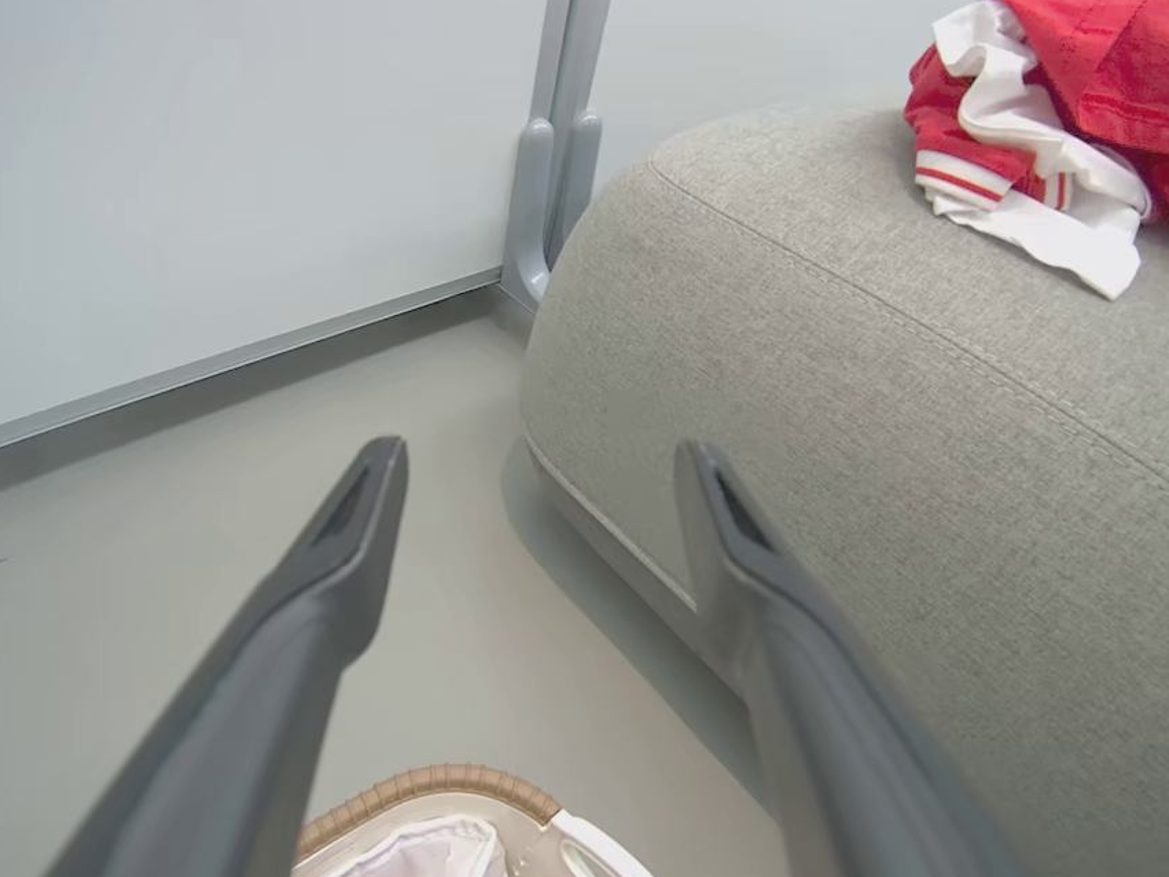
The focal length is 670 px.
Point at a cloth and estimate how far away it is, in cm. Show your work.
Pixel: (1018, 179)
Edge pixels: (929, 53), (1115, 296)
Size in pixels = √((1115 - 929)² + (296 - 53)²) = 306 px
Real size ≈ 14.9 cm
Distance from the camera = focal length · real size / size in pixels = 670 · 14.9 / 306 = 32.6 cm
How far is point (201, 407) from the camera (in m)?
0.623
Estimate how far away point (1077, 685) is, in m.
0.261
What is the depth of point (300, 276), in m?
0.575
